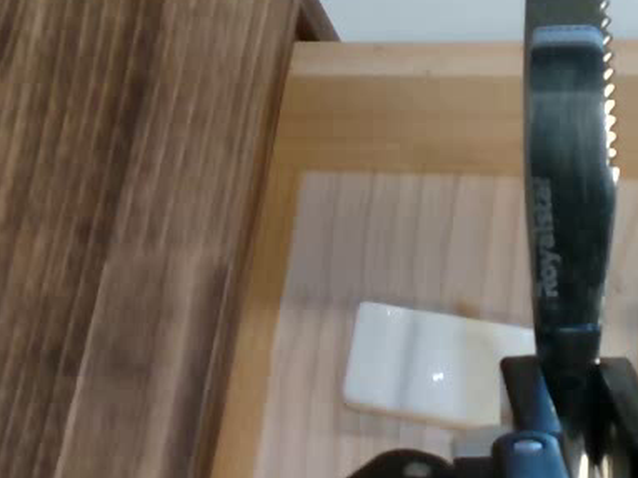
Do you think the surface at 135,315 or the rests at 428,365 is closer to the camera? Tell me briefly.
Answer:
The surface at 135,315, by the look of it.
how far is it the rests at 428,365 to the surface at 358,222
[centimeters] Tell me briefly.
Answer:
The distance is about 8.2 centimeters.
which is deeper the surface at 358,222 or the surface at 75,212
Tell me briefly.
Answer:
The surface at 358,222 is farther.
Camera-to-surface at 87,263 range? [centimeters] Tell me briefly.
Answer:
It's 37.0 centimeters away.
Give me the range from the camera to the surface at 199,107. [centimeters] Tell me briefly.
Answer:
Depth: 37.9 centimeters.
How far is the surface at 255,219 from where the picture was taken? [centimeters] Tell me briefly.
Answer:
36.7 centimeters, roughly.
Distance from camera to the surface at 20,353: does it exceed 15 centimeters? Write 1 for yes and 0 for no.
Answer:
1
